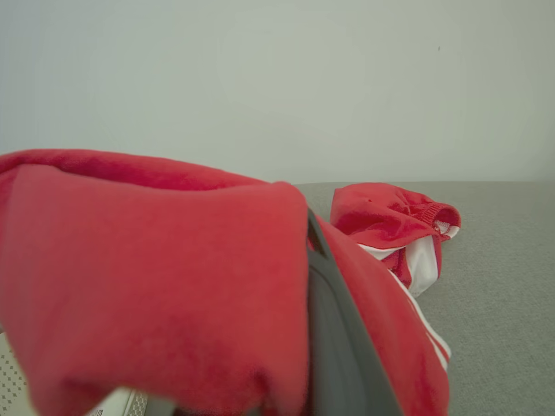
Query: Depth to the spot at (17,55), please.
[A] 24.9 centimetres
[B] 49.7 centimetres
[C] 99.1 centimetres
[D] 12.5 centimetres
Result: [B]
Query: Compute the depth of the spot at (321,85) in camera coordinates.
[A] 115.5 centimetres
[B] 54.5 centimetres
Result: [B]
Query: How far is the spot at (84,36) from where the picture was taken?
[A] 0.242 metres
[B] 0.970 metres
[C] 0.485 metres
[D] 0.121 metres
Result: [C]
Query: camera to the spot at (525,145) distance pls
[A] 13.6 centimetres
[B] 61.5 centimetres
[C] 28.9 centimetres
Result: [B]
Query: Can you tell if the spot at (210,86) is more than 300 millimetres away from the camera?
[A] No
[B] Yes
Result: [B]
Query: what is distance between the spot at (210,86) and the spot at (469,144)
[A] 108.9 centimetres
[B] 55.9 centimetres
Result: [B]
